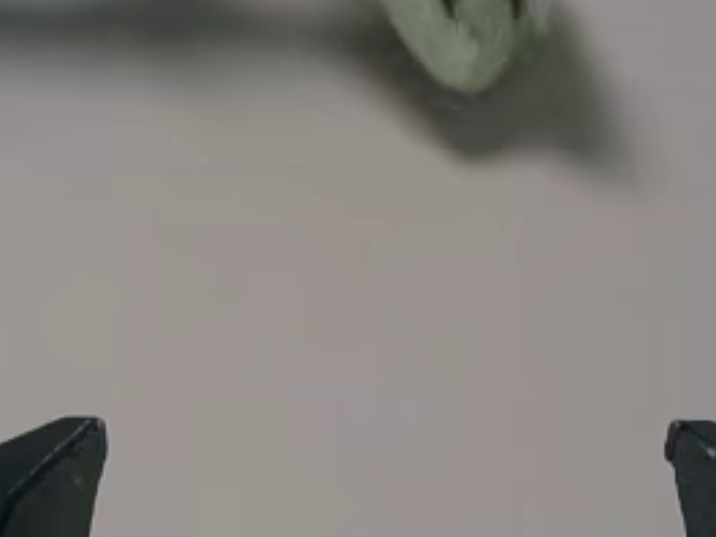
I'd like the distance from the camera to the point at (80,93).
38.0 centimeters
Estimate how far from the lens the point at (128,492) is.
24.8 centimeters
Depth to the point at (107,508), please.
24.4 centimeters
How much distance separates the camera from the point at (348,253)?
32.6 centimeters
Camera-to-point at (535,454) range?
27.3 centimeters
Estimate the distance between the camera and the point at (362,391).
28.3 centimeters
